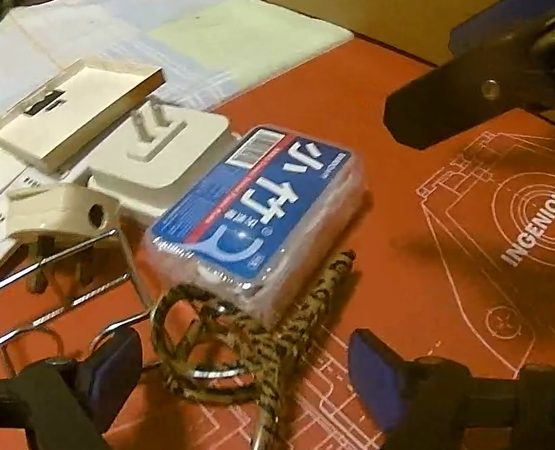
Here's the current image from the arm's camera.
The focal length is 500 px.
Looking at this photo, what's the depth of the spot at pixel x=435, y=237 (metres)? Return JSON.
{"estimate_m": 0.206}

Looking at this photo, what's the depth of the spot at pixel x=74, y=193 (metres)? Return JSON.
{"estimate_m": 0.183}

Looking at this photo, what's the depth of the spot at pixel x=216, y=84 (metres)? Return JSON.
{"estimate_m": 0.304}

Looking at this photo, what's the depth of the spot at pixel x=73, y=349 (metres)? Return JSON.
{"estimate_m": 0.181}

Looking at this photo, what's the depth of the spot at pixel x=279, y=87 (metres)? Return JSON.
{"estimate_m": 0.296}

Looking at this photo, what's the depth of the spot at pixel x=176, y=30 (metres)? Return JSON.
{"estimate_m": 0.371}

